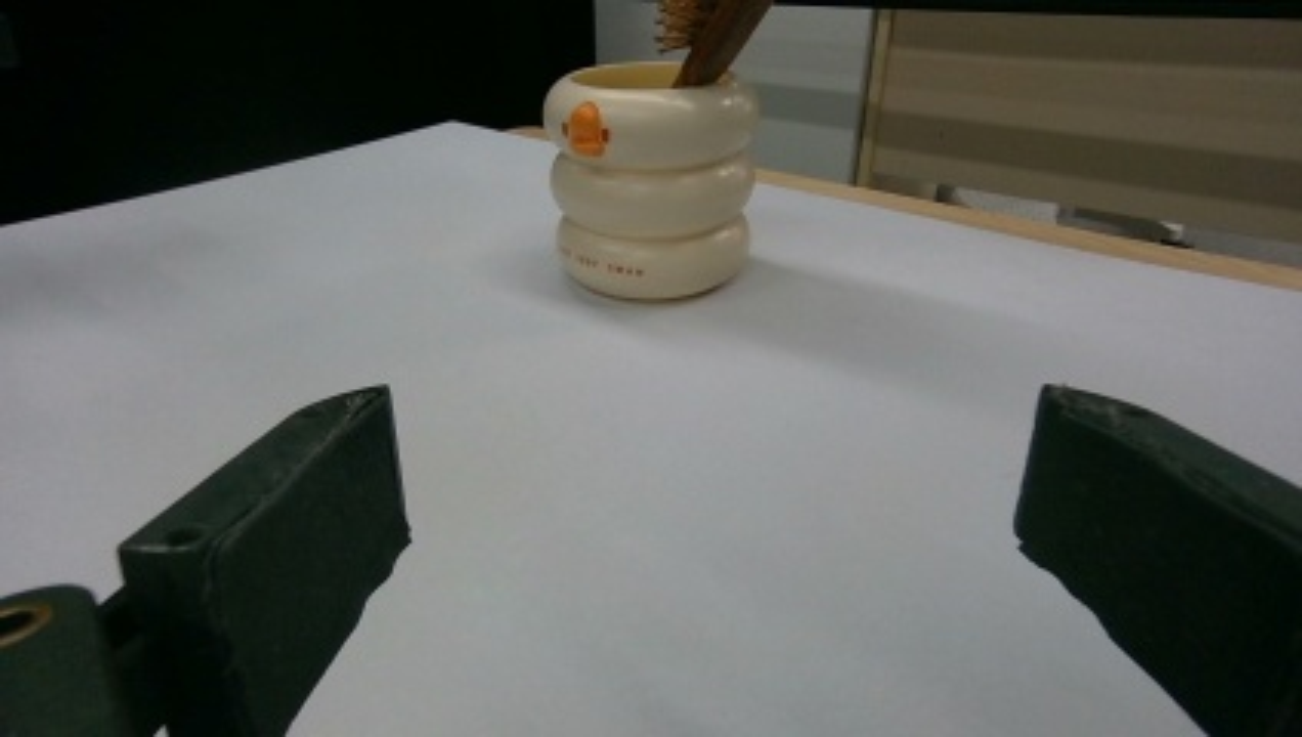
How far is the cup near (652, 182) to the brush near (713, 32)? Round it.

7 cm.

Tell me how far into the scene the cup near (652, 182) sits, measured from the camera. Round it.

30 cm.

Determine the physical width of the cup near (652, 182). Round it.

10 cm.

